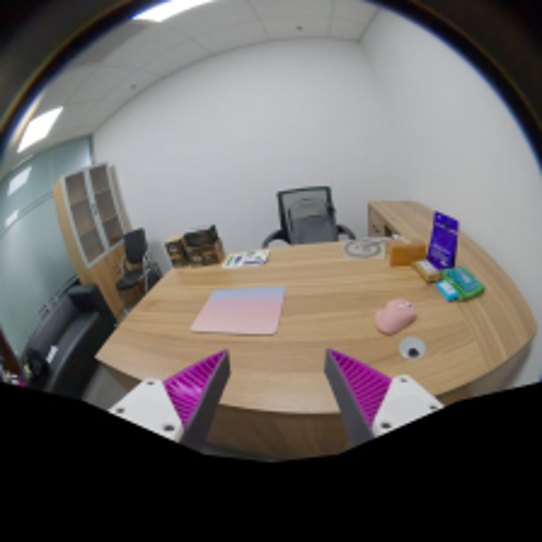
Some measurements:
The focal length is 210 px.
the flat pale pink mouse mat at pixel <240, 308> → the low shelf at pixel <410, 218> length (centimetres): 109.5
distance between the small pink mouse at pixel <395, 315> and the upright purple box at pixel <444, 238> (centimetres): 38.8
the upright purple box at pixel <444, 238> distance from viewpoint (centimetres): 53.3
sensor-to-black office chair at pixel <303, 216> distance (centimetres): 146.6
